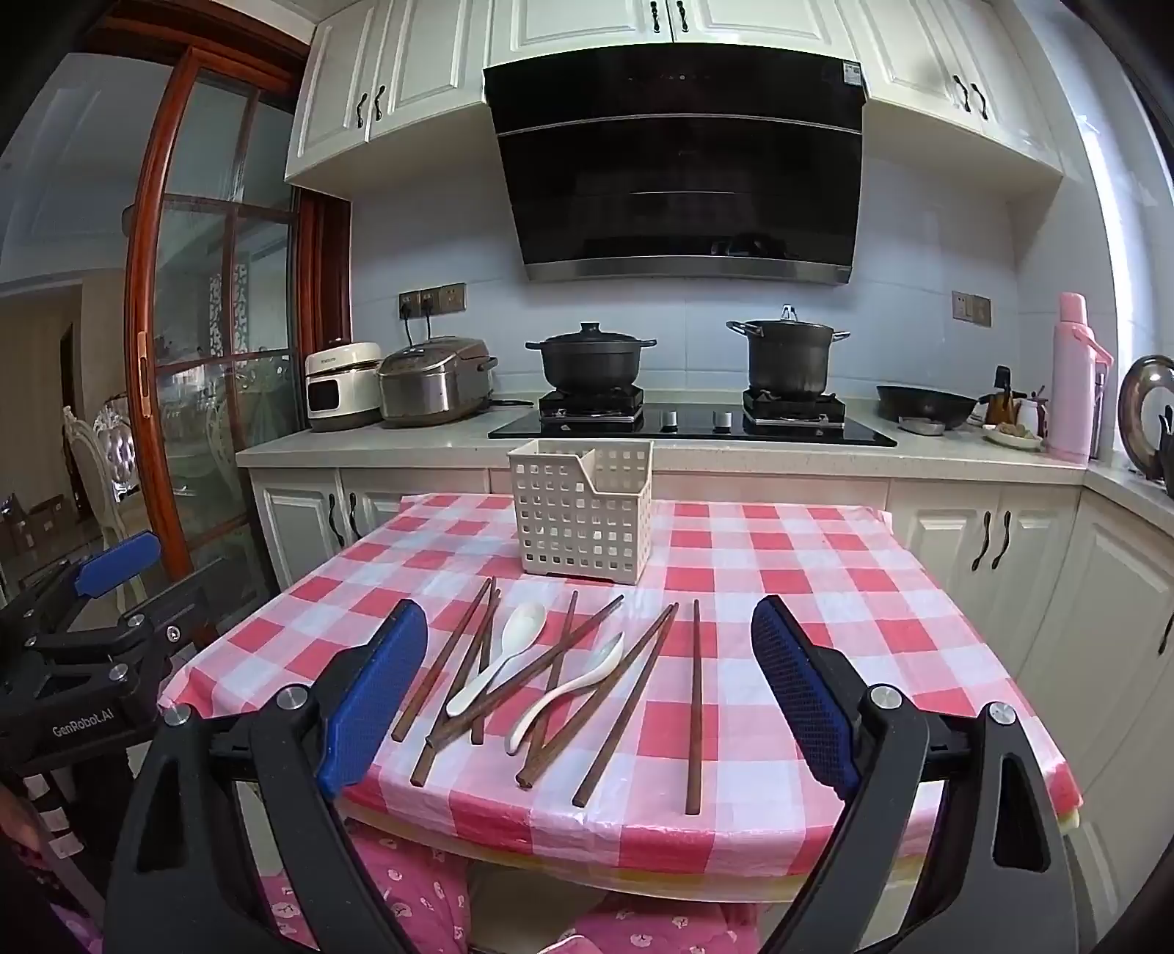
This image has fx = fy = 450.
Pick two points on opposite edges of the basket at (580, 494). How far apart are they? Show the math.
Real size ≈ 16.3 cm
Edges: (579, 576), (580, 441)
Size in pixels = √((580 − 579)² + (576 − 441)²) = 135 px
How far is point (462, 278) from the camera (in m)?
1.307
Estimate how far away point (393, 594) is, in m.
0.488
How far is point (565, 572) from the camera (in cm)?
51.8
